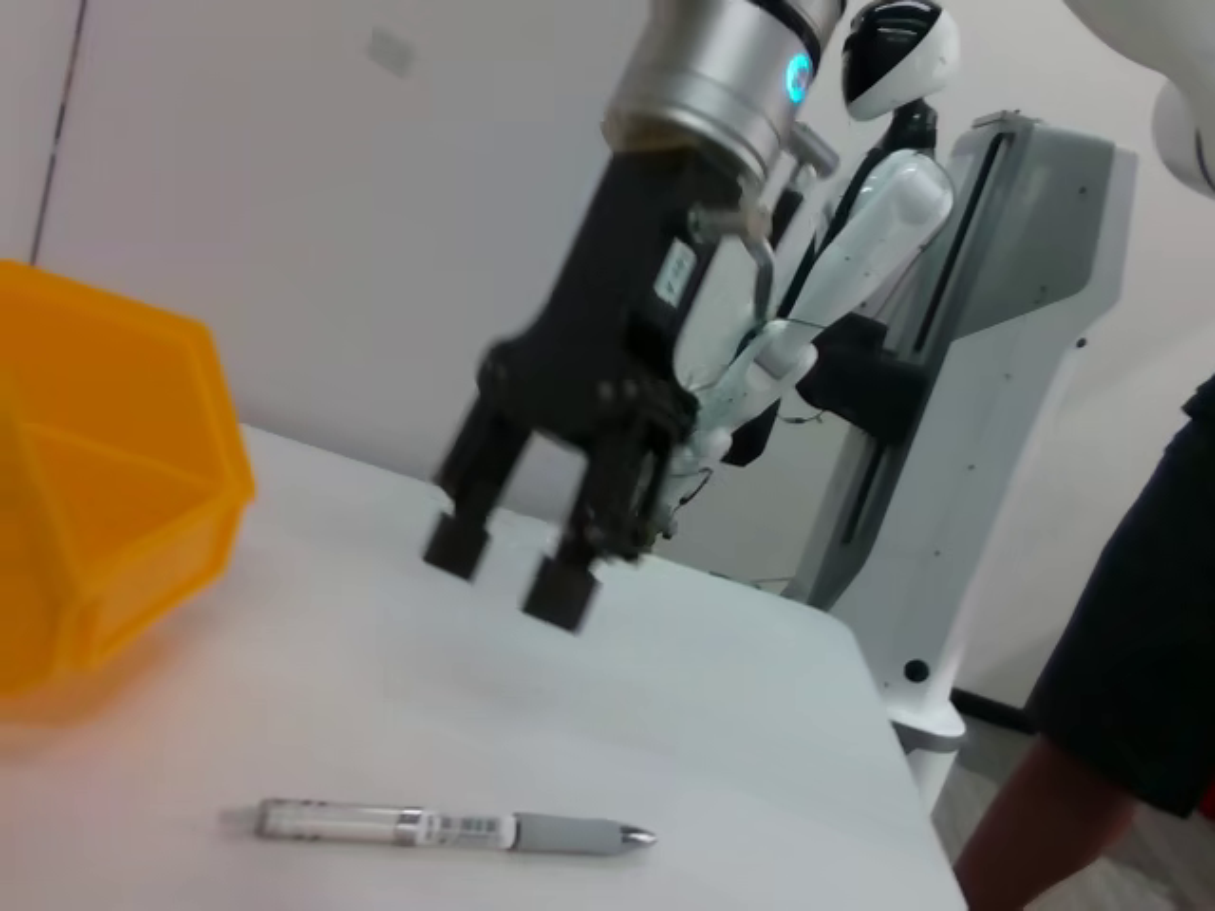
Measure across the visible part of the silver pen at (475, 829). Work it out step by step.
Actual size ≈ 13.9 cm
Edge pixels: (253, 818), (655, 839)
Size in pixels = √((655 - 253)² + (839 - 818)²) = 403 px
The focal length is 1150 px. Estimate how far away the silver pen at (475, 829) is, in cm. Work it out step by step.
Depth = focal length · actual size / size in pixels = 1150 · 13.9 / 403 = 39.7 cm
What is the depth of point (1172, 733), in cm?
125.4
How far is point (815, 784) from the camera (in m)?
0.514
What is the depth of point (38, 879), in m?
0.312
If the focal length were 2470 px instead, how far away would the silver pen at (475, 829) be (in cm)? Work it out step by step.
Depth = focal length · actual size / size in pixels = 2470 · 13.9 / 403 = 85.2 cm
